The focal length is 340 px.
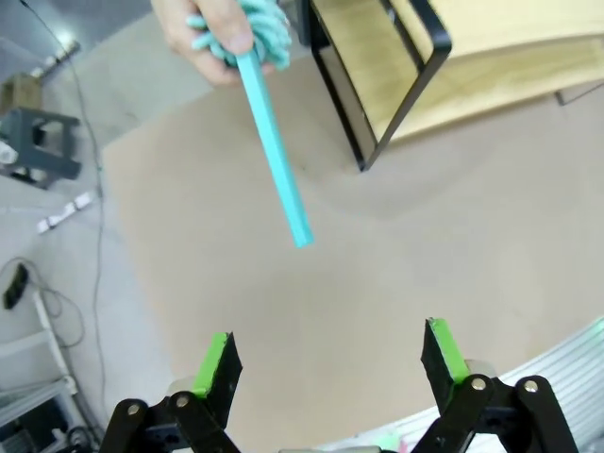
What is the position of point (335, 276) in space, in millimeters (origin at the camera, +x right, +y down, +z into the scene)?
(45, 65, 495)

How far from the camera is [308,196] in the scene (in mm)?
496

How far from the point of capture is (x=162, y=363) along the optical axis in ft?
4.695

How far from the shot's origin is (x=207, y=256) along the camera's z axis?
1.667 ft

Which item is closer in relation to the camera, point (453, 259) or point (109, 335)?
point (453, 259)

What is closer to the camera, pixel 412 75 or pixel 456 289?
pixel 412 75

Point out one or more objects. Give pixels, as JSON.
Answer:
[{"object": "teal duster", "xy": [276, 151]}]

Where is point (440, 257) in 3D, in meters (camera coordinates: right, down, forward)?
(0.202, 0.037, 0.484)

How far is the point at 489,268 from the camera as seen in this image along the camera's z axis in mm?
478

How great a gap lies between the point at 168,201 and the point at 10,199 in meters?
1.871

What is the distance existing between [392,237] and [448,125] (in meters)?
0.196

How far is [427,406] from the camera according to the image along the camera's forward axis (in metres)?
0.485

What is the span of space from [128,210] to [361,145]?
1.272 feet

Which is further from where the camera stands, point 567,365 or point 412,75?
point 567,365

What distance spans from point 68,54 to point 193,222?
6.302 ft

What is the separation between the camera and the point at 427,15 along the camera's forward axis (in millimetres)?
130

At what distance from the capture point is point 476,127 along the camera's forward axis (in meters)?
0.477

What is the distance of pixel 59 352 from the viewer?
4.723 feet
